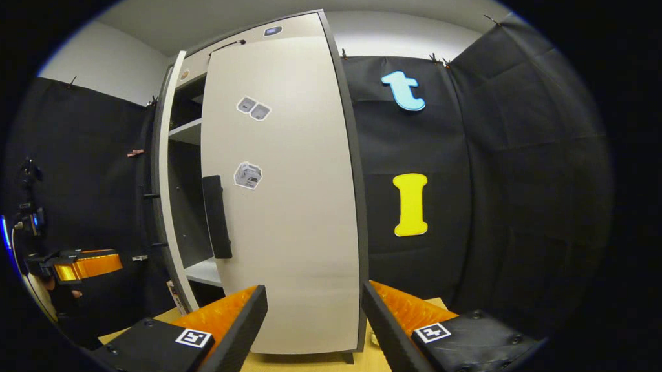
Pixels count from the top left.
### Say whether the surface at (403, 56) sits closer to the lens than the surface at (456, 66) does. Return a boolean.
False

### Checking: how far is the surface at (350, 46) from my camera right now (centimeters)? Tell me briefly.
I'd say 109.3 centimetres.

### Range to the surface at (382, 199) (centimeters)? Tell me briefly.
I'd say 83.4 centimetres.

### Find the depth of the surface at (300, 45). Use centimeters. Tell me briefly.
35.8 centimetres or so.

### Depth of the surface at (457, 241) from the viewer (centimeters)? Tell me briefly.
I'd say 81.2 centimetres.

